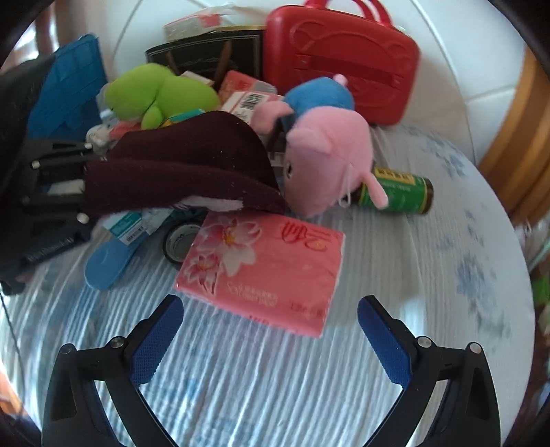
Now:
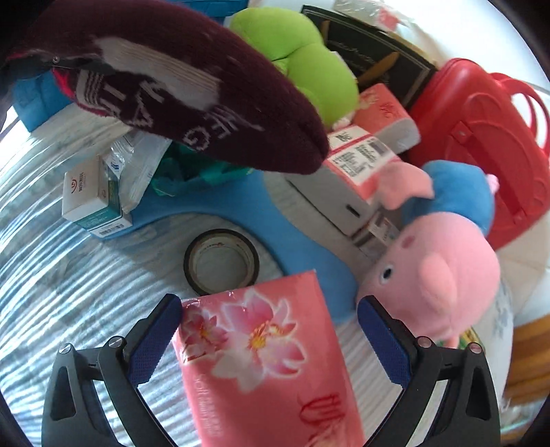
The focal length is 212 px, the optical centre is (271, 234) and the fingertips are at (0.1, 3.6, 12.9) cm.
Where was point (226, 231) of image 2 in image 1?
[177, 225]
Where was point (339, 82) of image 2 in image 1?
[199, 92]
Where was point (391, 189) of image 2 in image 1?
[261, 122]
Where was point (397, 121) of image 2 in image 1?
[250, 89]
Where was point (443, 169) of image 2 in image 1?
[294, 91]
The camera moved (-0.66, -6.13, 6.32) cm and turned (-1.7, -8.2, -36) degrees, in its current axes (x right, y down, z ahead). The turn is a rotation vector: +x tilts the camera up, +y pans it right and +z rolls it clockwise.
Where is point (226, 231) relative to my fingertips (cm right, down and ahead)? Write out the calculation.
Match in image 1: (177, 225)
Lens distortion: too large to triangulate
Estimated depth ~ 15.9 cm
Right of the camera = (x - centre x) * depth / focal length = (226 - 271) * 15.9 / 212 = -3.4 cm
Down from the camera = (y - centre y) * depth / focal length = (231 - 234) * 15.9 / 212 = -0.2 cm
Offset = (right, down, depth) - fingertips = (-3.4, -0.2, 15.9) - (0.1, 3.6, 12.9) = (-3.5, -3.8, 3.0) cm
If I closed now, would that point be between the fingertips? no
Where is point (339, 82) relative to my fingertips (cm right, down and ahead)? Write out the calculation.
Match in image 1: (199, 92)
Lens distortion: too large to triangulate
Estimated depth ~ 18.4 cm
Right of the camera ~ 7.7 cm
Down from the camera ~ -17.1 cm
Offset = (right, down, depth) - fingertips = (7.7, -17.1, 18.4) - (0.1, 3.6, 12.9) = (7.6, -20.7, 5.5) cm
If I closed now, would that point be between the fingertips? no
